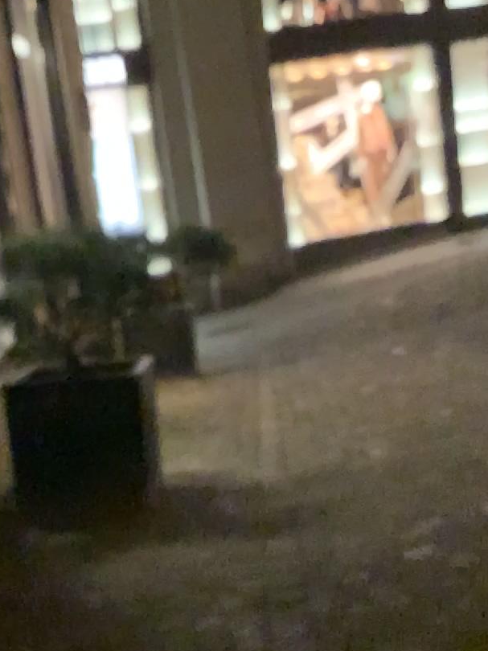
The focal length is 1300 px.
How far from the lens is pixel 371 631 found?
140 inches

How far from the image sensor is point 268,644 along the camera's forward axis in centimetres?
357

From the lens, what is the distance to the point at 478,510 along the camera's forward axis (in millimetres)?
4554

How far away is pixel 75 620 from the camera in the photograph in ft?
13.0
